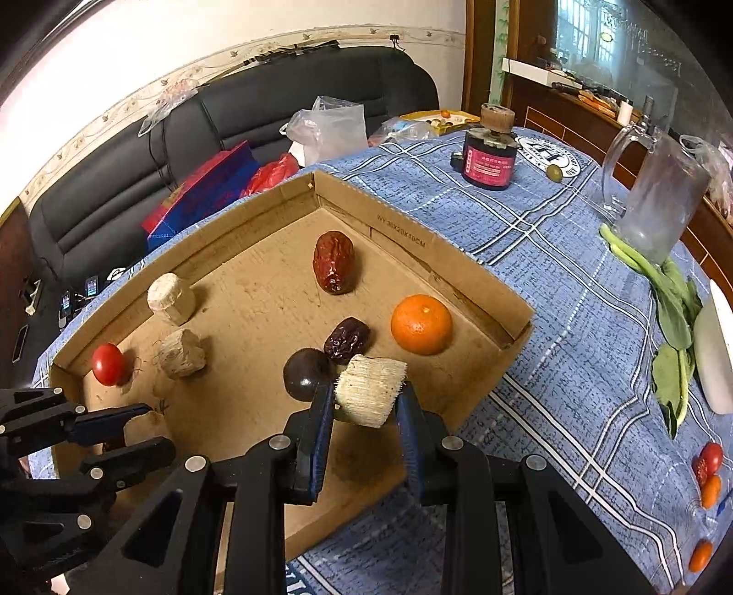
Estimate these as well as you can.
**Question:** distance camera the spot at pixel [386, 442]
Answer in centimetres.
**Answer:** Roughly 12.9 centimetres.

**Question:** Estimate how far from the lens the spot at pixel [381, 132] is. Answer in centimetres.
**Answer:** I'd say 76.8 centimetres.

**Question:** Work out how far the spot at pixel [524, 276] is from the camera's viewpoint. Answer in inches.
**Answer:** About 7.2 inches.

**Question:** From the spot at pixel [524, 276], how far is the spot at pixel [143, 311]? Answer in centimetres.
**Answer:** 30.0 centimetres or so.

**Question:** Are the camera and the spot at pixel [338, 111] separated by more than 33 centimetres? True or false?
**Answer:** True.

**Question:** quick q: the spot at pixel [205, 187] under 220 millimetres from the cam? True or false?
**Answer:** False.

